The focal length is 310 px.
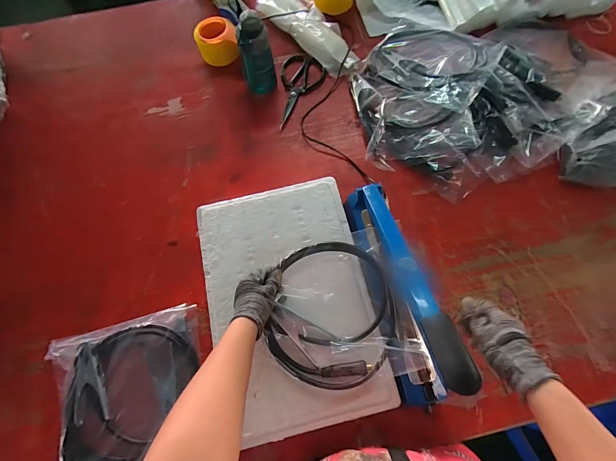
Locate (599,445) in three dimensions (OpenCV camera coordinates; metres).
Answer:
(0.276, 0.204, 0.283)

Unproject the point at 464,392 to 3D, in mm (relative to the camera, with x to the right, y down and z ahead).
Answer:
(171, 177, 330)

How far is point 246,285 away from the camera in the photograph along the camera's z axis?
0.474 metres

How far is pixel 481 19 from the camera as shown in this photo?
76.7cm

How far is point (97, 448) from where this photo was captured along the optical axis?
0.502 meters

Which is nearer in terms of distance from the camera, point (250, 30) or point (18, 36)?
point (250, 30)

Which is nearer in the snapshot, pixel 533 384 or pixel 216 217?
pixel 533 384

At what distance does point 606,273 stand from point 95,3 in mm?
2403

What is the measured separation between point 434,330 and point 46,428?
2.174 feet

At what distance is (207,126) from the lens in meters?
0.726

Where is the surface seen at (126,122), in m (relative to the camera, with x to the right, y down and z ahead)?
(-0.430, -0.256, 0.743)

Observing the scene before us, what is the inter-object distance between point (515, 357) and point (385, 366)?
207mm

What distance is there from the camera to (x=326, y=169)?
68.8 centimetres

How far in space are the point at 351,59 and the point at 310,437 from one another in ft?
2.686

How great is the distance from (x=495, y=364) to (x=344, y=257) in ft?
0.910

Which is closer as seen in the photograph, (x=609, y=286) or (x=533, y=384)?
(x=533, y=384)

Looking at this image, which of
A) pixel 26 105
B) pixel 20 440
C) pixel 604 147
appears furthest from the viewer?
pixel 26 105

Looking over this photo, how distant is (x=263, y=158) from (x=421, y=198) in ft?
1.180

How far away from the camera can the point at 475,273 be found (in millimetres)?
609

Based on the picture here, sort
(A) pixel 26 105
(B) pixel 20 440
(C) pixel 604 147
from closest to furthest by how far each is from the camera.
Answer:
1. (B) pixel 20 440
2. (C) pixel 604 147
3. (A) pixel 26 105

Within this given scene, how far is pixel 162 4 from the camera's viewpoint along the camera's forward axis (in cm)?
83.1

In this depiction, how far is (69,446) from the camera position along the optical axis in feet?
1.650

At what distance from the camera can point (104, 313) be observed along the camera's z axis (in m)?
0.598
